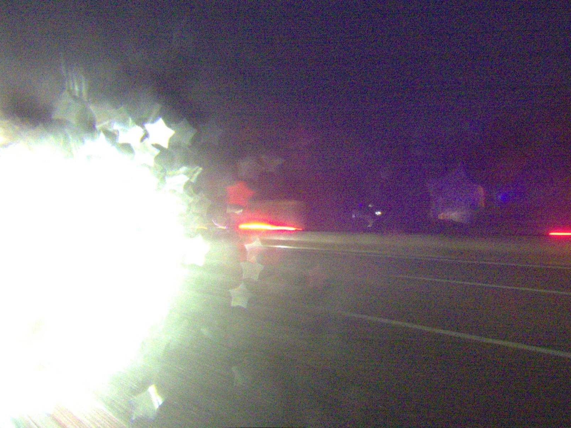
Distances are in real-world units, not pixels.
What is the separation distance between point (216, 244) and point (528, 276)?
590 inches

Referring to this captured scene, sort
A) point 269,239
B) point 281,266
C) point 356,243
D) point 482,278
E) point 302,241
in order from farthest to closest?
point 269,239 > point 302,241 > point 356,243 > point 281,266 > point 482,278

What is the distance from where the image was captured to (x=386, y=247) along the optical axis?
45.9ft

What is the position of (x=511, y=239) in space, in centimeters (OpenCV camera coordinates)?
(713, 79, 1164)

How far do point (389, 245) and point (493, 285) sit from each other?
648cm

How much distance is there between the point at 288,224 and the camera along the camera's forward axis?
24151mm

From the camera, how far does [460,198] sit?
125 ft

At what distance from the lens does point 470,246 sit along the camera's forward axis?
40.3 feet

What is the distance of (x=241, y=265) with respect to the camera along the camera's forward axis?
1104cm

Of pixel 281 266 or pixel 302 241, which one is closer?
pixel 281 266

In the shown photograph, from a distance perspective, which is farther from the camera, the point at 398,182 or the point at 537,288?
the point at 398,182

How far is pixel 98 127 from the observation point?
148 cm

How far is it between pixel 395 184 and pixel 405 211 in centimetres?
325

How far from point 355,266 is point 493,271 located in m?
3.43

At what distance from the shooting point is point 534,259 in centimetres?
1110

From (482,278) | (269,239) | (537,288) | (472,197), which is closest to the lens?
(537,288)

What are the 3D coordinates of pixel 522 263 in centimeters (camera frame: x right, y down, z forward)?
(691, 140, 1078)

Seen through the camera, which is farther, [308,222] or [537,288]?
[308,222]

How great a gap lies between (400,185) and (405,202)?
78.9 inches

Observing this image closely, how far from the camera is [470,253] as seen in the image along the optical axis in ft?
40.1

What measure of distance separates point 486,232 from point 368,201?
30.4 m

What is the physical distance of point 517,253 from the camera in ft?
37.5

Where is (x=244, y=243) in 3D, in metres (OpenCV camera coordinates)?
(-2.13, 1.52, 18.55)
